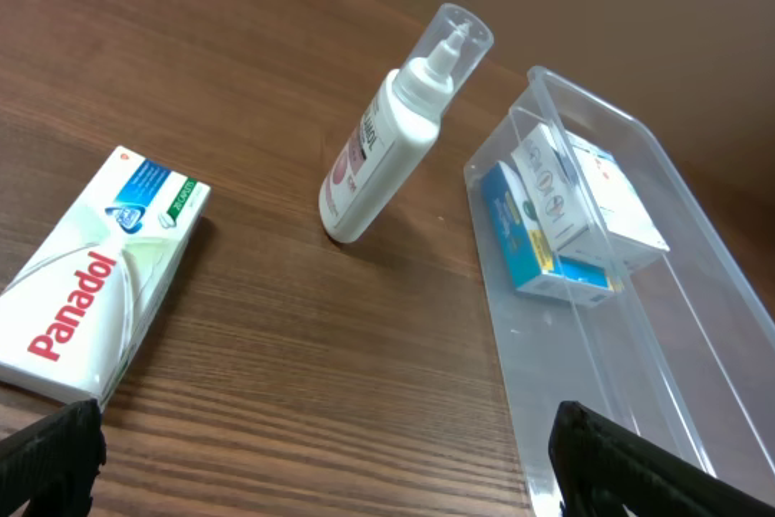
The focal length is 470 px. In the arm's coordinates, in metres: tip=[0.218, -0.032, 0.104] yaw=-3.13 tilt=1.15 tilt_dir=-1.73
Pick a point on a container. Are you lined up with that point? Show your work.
Container: pixel (683, 300)
Going straight down, the gripper lands: below the image
Error right in the image: about 0.290 m
Error up in the image: about 0.142 m
Image right, in the arm's axes = (cos(yaw), sin(yaw)) = (cos(-3.13), sin(-3.13)) = (-1.000, -0.012)
Image up, in the arm's axes = (-sin(yaw), cos(yaw)) = (0.012, -1.000)
Move = error right * image right + error up * image up = 0.290 * (-1.000, -0.012) + 0.142 * (0.012, -1.000) = (-0.288, -0.145) m
New position = tip + move = (0.218, -0.032) + (-0.288, -0.145) = (-0.070, -0.177) m
Distance to move = sqrt((-0.288)^2 + (-0.145)^2) = 0.322 m
Lined up (within 0.02 m)? 0.322 >= 0.02, so no
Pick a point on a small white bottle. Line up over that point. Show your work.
Small white bottle: pixel (393, 137)
Going straight down, the gripper lands: below the image
Error right in the image: about 0.049 m
Error up in the image: about 0.159 m
Image right, in the arm's axes = (cos(yaw), sin(yaw)) = (cos(-3.13), sin(-3.13)) = (-1.000, -0.012)
Image up, in the arm's axes = (-sin(yaw), cos(yaw)) = (0.012, -1.000)
Move = error right * image right + error up * image up = 0.049 * (-1.000, -0.012) + 0.159 * (0.012, -1.000) = (-0.047, -0.160) m
New position = tip + move = (0.218, -0.032) + (-0.047, -0.160) = (0.171, -0.192) m
Distance to move = sqrt((-0.047)^2 + (-0.160)^2) = 0.167 m
Already lined up (within 0.02 m)? 0.167 >= 0.02, so no
